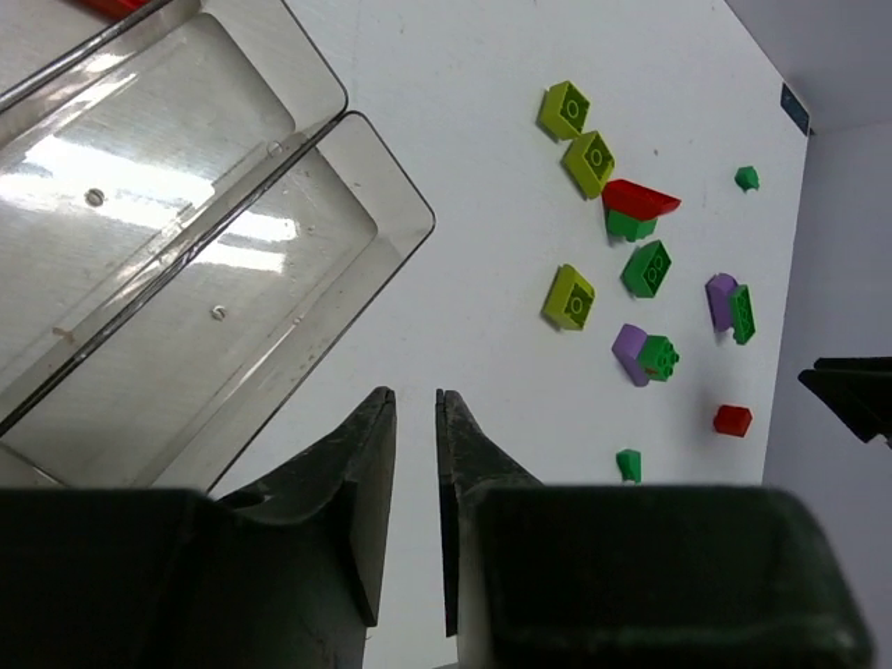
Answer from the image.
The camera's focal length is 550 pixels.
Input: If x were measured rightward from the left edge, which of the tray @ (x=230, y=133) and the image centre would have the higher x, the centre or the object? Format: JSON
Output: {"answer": "the centre"}
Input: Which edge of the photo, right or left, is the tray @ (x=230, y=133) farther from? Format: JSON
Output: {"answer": "right"}
